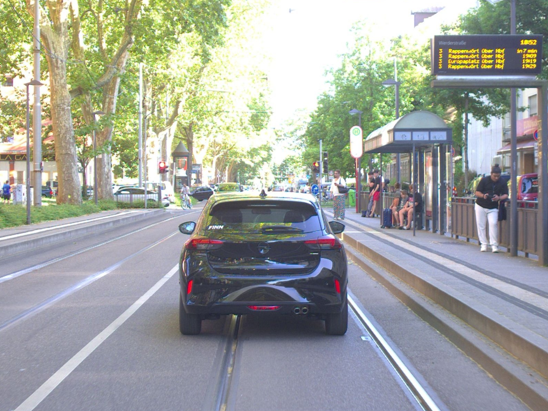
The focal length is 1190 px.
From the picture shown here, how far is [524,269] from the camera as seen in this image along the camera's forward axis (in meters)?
16.8

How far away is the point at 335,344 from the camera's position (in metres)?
11.4

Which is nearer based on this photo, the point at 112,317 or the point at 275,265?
the point at 275,265

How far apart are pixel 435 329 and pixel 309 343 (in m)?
1.56

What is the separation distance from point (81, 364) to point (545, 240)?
11.1 meters

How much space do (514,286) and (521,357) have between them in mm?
4779

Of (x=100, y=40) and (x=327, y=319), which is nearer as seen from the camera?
(x=327, y=319)

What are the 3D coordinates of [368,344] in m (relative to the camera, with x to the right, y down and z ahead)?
(0.92, 1.34, 11.53)

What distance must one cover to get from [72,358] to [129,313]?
3.60 m

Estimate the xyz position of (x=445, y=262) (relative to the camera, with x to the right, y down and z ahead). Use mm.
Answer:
(2635, 865, 18197)

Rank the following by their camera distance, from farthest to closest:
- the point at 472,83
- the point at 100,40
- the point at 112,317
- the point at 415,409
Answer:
the point at 100,40 > the point at 472,83 > the point at 112,317 > the point at 415,409

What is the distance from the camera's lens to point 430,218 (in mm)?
32216

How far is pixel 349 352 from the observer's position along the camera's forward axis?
35.9ft

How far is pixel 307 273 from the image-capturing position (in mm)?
11129

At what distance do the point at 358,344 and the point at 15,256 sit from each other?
42.1ft

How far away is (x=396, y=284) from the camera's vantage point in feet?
55.5

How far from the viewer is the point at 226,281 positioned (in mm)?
11059

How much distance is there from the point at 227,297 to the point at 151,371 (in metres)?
1.58

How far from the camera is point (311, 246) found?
11.2 m

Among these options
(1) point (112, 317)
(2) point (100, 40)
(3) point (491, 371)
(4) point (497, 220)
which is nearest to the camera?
(3) point (491, 371)

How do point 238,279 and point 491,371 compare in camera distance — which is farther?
point 238,279

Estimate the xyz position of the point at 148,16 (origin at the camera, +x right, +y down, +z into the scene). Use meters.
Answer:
(-6.36, -9.50, 59.88)

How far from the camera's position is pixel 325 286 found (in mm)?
11101
